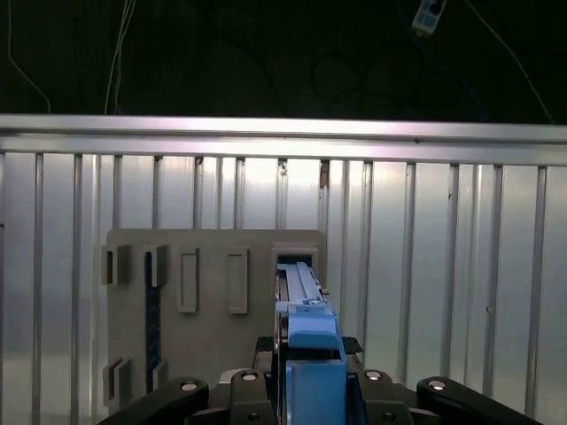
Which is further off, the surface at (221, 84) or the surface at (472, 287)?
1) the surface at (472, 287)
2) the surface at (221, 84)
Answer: 2
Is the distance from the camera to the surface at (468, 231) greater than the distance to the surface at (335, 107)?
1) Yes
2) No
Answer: 2
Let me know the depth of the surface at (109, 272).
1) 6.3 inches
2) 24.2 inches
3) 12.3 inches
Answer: 3
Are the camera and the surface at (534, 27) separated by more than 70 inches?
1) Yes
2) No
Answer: 2
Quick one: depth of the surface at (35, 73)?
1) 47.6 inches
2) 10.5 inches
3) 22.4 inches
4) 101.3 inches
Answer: 1
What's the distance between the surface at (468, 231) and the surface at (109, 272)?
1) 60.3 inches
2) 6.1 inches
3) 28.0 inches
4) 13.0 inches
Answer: 4
